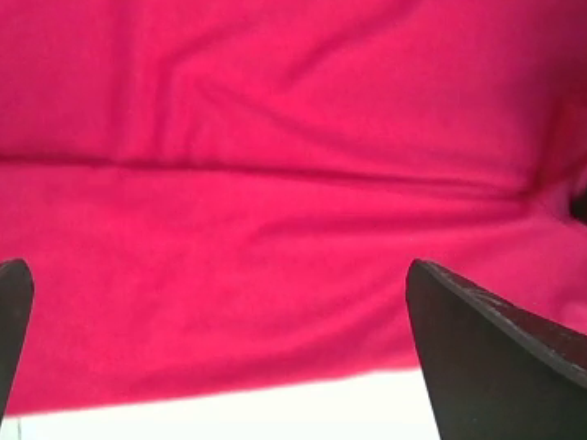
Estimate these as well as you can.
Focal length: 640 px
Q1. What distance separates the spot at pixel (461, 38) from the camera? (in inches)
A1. around 15.2 in

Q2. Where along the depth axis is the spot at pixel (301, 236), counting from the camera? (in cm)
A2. around 39.7 cm

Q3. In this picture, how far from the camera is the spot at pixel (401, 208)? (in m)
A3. around 0.410 m

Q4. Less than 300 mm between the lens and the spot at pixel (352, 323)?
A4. no

